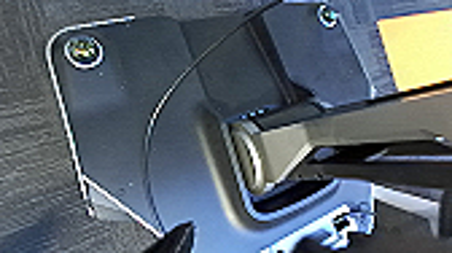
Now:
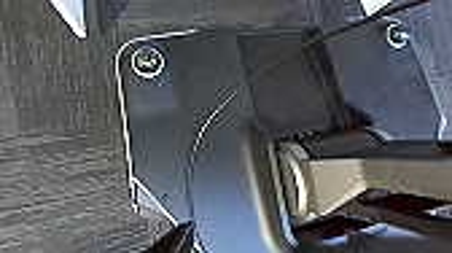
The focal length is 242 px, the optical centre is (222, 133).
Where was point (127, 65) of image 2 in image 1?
[61, 56]
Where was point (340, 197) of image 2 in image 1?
[290, 162]
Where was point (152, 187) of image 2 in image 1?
[104, 183]
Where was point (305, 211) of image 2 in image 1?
[262, 182]
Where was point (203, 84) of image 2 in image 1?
[148, 72]
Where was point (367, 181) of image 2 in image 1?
[311, 141]
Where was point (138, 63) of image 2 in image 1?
[73, 52]
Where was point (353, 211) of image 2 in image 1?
[304, 173]
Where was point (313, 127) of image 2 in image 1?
[263, 106]
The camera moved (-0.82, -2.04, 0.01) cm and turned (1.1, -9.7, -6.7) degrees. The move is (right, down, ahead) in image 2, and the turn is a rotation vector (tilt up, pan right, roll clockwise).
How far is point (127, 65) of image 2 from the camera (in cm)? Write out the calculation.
Match in image 1: (61, 56)
Lens distortion: small
Corrected for the turn = (61, 56) rotated by (-1.1, 9.7, 6.7) degrees = (124, 53)
Disparity in y = 53 − 65 = -12 px
Pixels from centre = 53 − 133 = -80 px
Depth = (focal length × move down − pixels from centre × move ahead) ÷ disparity = (242 × (-2.04) − (-80) × 0.01) ÷ (-12) = (-493.68 − (-0.8)) ÷ (-12) = -492.88 ÷ (-12) = 41.1 cm
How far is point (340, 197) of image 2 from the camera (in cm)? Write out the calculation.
Match in image 1: (290, 162)
Lens distortion: small
Corrected for the turn = (290, 162) rotated by (-1.1, 9.7, 6.7) degrees = (333, 180)
Disparity in y = 180 − 197 = -17 px
Pixels from centre = 180 − 133 = 47 px
Depth = (focal length × move down − pixels from centre × move ahead) ÷ disparity = (242 × (-2.04) − 47 × 0.01) ÷ (-17) = (-493.68 − 0.47) ÷ (-17) = -494.15 ÷ (-17) = 29.1 cm
